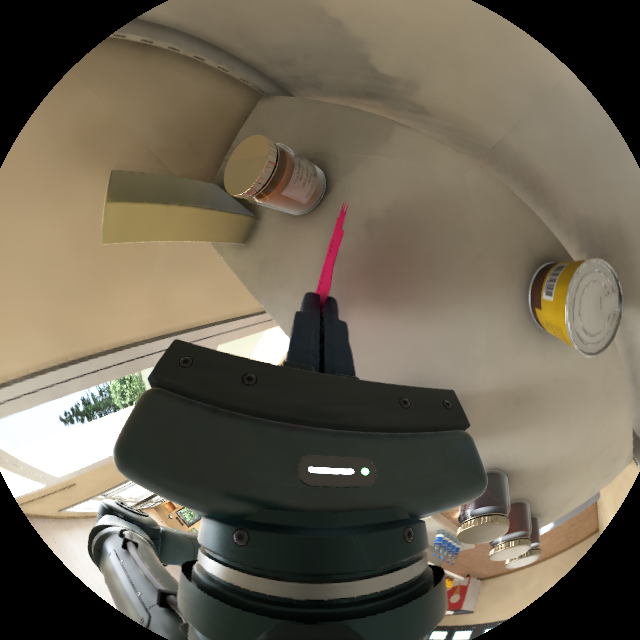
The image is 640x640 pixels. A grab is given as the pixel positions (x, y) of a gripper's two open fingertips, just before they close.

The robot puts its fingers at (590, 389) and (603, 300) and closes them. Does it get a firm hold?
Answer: No

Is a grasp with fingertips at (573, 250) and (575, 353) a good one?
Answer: Yes

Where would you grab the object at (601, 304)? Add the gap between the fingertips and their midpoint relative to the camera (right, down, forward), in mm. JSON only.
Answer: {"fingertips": [[566, 355], [580, 247]], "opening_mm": 90, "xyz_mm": [206, -14, 78]}

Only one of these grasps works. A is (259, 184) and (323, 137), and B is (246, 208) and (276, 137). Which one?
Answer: B

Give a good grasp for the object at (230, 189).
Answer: [[248, 208], [285, 138]]

